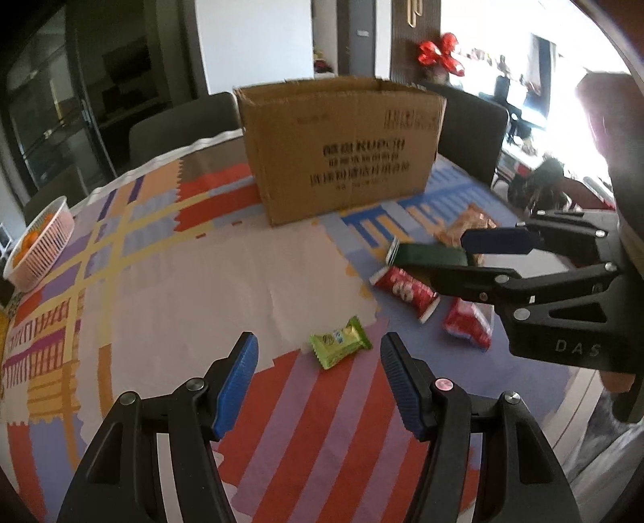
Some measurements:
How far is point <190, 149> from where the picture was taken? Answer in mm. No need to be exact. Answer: 502
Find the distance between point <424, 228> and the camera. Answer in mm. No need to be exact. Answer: 282
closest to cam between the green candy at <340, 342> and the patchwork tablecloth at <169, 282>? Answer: green candy
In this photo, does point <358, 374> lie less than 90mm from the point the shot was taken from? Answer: no
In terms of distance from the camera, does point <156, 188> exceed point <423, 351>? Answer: yes
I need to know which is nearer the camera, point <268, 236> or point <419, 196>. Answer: point <268, 236>
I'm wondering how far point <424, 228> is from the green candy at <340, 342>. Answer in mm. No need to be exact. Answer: 185
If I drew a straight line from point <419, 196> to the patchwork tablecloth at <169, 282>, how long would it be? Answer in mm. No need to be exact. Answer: 347
